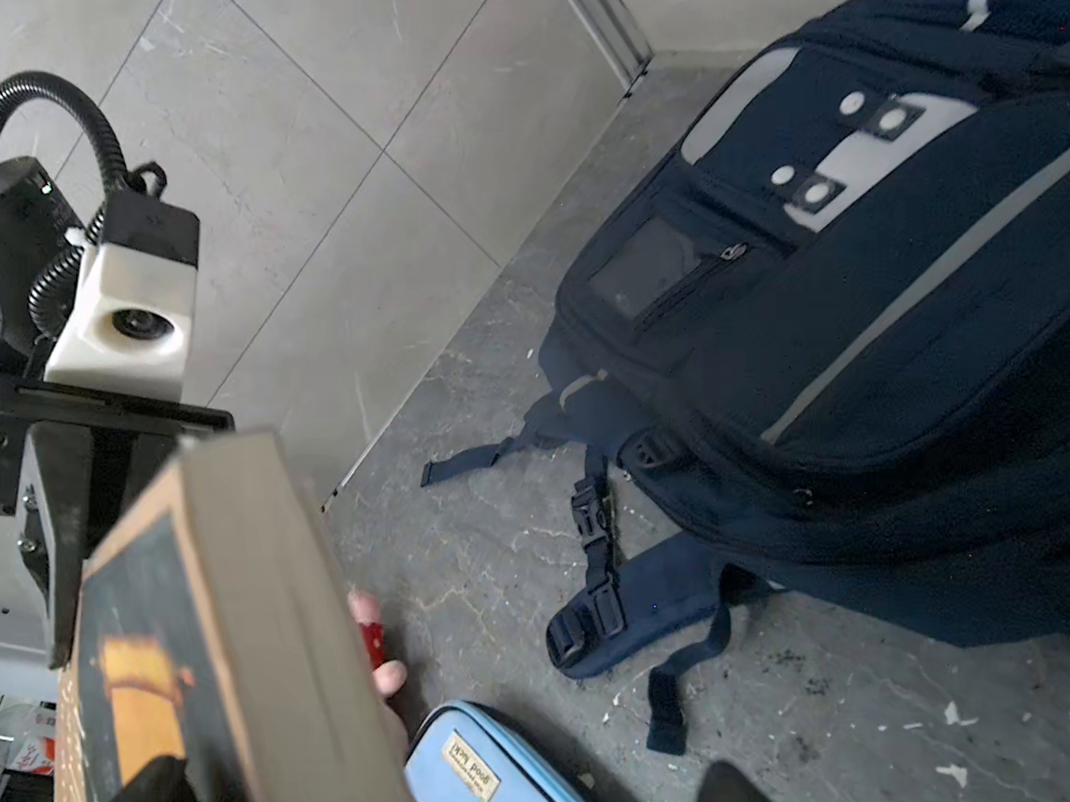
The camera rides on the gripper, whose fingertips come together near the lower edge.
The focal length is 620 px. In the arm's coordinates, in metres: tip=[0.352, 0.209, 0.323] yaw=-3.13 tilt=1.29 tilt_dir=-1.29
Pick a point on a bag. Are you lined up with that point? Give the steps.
Bag: pixel (958, 328)
Where the gripper would land if lowered straight down: (439, 785)
Error right in the picture ≈ 0.124 m
Error up in the picture ≈ 0.201 m
Picture right, in the arm's axes = (cos(yaw), sin(yaw)) = (cos(-3.13), sin(-3.13)) = (-1.000, -0.012)
Picture up, in the arm's axes = (-sin(yaw), cos(yaw)) = (0.012, -1.000)
Move = error right * picture right + error up * picture up = 0.124 * (-1.000, -0.012) + 0.201 * (0.012, -1.000) = (-0.122, -0.202) m
New position = tip + move = (0.352, 0.209) + (-0.122, -0.202) = (0.230, 0.007) m
Distance to move = sqrt((-0.122)^2 + (-0.202)^2) = 0.236 m
Lined up (within 0.02 m)? 0.236 >= 0.02, so no
